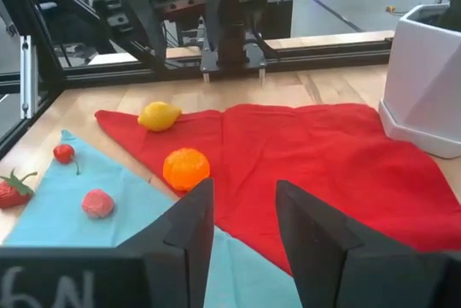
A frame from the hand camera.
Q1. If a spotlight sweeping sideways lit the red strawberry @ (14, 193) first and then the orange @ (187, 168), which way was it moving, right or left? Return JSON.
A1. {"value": "right"}

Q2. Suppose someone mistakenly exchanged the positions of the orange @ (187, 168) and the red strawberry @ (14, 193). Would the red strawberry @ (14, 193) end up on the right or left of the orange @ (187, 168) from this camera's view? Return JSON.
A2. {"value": "right"}

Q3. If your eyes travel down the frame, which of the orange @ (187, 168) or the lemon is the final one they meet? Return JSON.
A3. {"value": "the orange"}

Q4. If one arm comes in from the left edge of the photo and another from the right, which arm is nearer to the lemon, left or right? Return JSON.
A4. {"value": "left"}

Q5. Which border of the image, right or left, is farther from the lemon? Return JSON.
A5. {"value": "right"}

